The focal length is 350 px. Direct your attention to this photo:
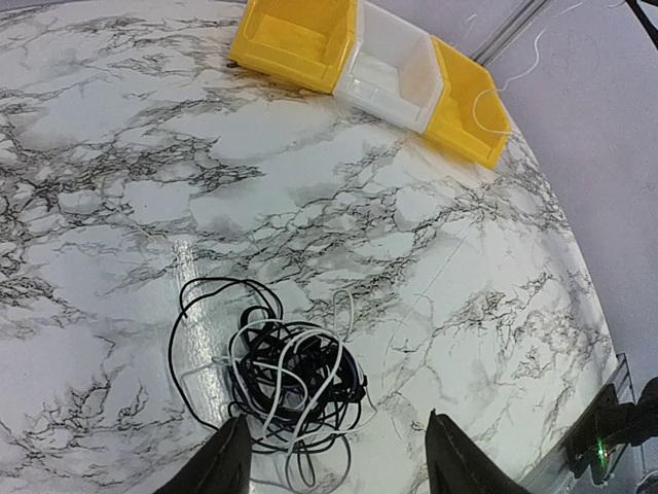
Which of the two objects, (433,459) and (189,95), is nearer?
(433,459)

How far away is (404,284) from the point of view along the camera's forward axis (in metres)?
0.325

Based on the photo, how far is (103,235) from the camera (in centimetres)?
22.4

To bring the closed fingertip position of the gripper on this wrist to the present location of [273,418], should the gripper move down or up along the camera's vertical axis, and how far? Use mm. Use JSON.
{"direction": "down", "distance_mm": 60}

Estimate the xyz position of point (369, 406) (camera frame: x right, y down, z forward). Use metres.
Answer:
(0.027, 0.123, 0.262)

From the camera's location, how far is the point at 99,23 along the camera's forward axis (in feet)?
0.954

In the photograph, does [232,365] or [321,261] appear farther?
[321,261]

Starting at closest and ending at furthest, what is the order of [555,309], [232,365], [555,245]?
1. [232,365]
2. [555,309]
3. [555,245]

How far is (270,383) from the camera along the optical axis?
8.64 inches

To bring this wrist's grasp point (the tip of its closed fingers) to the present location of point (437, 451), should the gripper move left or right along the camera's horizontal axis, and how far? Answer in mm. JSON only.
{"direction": "right", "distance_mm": 27}

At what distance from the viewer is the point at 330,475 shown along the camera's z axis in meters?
0.226

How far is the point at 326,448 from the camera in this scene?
9.21 inches

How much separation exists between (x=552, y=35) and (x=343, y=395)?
2.576 feet

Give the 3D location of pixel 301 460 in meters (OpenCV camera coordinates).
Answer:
(-0.025, 0.151, 0.223)

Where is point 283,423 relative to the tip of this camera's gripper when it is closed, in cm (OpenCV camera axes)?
(-3.7, 6.4, 12.6)

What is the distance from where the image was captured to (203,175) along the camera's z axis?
279mm

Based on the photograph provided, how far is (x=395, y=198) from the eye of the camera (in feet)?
1.199

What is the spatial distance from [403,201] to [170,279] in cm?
24.8

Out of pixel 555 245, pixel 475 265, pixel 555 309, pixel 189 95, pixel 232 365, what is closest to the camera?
pixel 232 365

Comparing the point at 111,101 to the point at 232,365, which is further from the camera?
the point at 111,101

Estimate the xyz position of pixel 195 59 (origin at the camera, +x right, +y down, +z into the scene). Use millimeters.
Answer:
(-158, -219, 328)

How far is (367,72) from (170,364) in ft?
1.424

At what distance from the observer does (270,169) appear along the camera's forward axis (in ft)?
1.021

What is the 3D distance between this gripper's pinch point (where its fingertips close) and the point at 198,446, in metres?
0.161

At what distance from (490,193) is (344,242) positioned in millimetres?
265

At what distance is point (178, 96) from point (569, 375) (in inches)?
23.34

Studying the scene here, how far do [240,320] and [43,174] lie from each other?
211 millimetres
